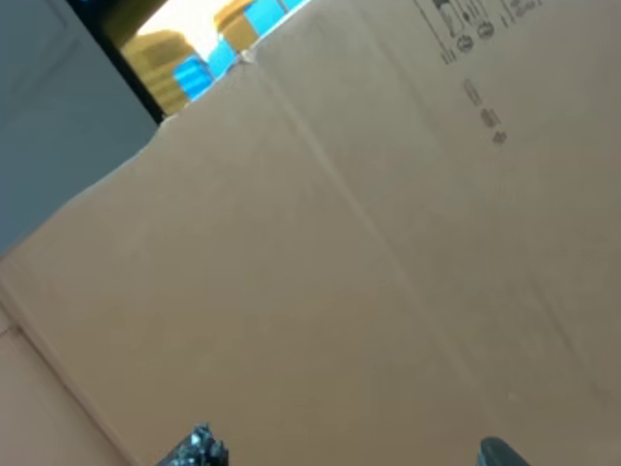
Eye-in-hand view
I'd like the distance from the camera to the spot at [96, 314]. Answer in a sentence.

The range from the camera to the spot at [96, 314] is 102.6 centimeters.

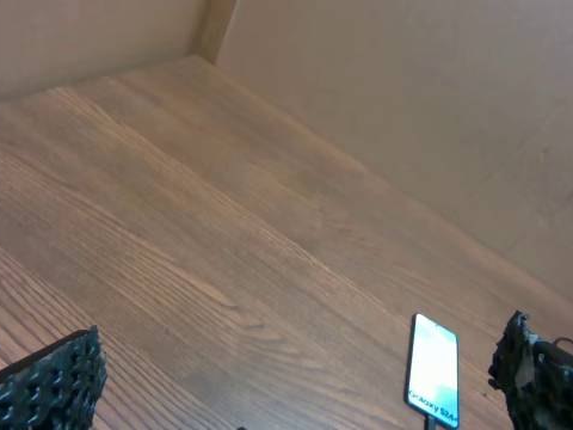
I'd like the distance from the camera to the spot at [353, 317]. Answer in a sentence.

The range from the camera to the spot at [353, 317] is 55.1 centimeters.

